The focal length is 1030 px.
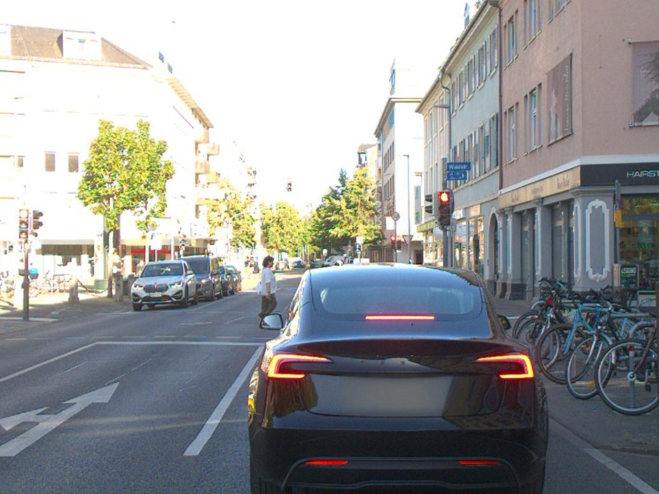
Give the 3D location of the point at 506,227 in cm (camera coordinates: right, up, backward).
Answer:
(672, 73, -3895)

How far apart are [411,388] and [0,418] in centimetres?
581

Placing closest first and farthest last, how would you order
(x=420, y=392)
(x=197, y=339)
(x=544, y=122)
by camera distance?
(x=420, y=392)
(x=197, y=339)
(x=544, y=122)

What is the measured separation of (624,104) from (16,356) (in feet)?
55.8

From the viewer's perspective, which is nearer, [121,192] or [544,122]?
[544,122]

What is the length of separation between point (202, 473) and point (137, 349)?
34.8 feet

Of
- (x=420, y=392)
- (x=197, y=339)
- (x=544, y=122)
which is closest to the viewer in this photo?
(x=420, y=392)

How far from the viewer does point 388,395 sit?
5.70 meters

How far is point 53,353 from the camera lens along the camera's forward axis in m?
17.8

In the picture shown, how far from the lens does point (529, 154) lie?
113 feet

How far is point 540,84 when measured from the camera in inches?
1289

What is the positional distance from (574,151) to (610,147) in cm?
138

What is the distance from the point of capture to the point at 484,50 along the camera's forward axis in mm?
43558

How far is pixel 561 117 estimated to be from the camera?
29.5 metres

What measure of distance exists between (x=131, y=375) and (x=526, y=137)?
78.3ft

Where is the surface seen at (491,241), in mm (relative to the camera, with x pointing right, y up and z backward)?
(6766, 216, -42915)

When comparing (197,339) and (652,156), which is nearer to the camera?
(197,339)

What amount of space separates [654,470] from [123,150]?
39.9 metres

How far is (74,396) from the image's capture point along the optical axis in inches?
457

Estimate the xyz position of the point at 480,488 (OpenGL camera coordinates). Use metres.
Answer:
(0.97, -1.48, -6.58)

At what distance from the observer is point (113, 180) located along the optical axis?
43885mm

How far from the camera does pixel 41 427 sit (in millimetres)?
9433

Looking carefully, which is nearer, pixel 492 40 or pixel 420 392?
pixel 420 392
